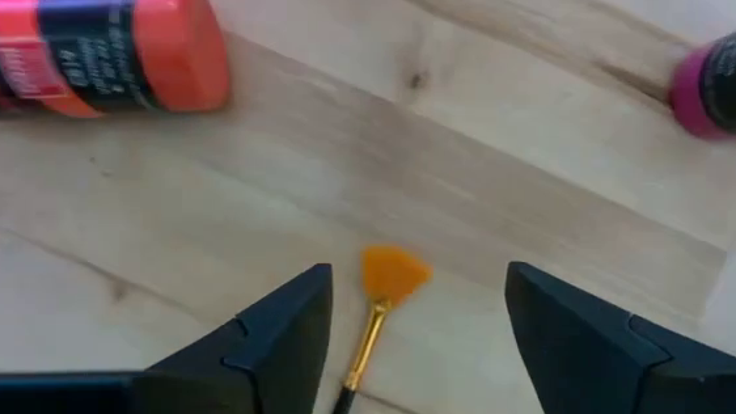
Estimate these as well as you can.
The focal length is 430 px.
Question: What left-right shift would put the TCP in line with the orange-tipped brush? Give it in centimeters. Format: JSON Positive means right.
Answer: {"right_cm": -0.8}

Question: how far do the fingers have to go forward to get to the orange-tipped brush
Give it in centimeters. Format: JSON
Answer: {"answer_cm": 2.9}

